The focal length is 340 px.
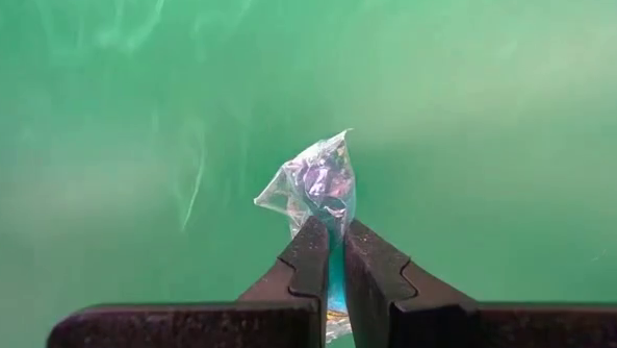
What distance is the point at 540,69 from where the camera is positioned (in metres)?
0.173

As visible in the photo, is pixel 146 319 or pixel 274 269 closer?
pixel 146 319

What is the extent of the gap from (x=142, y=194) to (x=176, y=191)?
17mm

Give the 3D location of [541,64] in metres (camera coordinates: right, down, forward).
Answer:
(0.120, -0.056, 0.173)

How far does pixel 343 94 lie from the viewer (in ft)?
0.549

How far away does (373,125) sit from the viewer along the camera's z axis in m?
0.171

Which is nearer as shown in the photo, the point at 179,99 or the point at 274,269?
the point at 274,269

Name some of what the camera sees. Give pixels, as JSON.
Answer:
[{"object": "clear-wrapped candy", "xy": [316, 185]}]

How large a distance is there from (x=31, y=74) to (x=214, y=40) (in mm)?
86

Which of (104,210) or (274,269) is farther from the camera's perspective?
(104,210)

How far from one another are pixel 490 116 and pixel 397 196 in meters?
0.063

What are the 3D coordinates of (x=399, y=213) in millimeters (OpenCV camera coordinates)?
(48, 21, 181)

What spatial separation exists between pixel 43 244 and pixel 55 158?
45 mm

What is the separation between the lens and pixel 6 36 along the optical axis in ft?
0.490

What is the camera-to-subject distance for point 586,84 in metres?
0.177

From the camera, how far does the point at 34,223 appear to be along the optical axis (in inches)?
6.51

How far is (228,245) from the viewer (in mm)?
176

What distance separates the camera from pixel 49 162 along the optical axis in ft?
0.527
